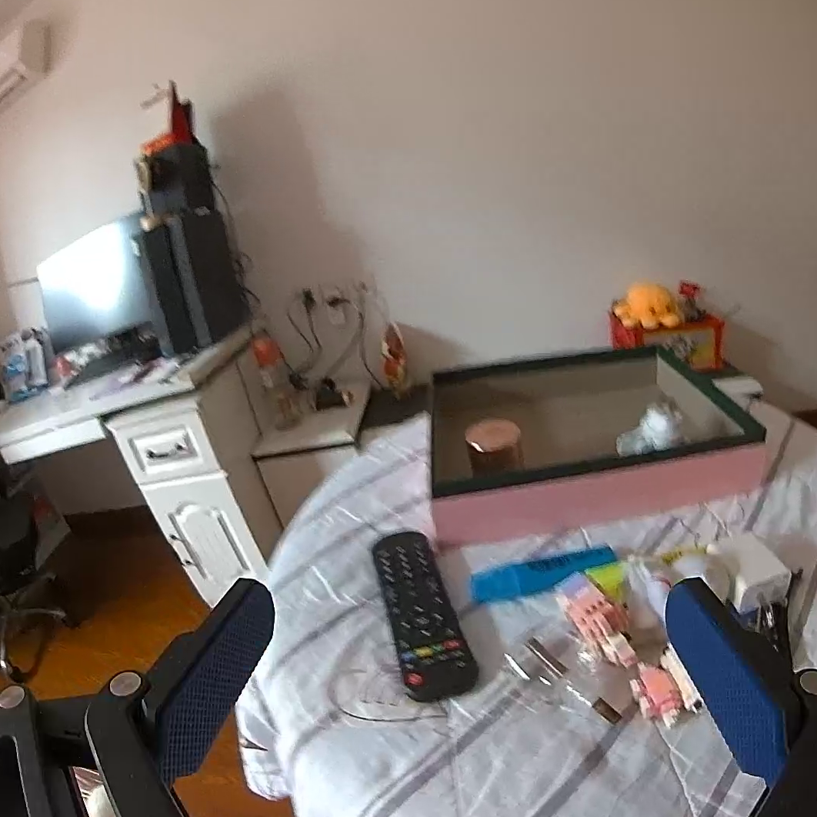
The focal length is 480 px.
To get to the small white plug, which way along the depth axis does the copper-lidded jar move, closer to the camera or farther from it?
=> Closer
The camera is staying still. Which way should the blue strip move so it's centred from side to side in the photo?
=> Left
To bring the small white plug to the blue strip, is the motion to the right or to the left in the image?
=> Left
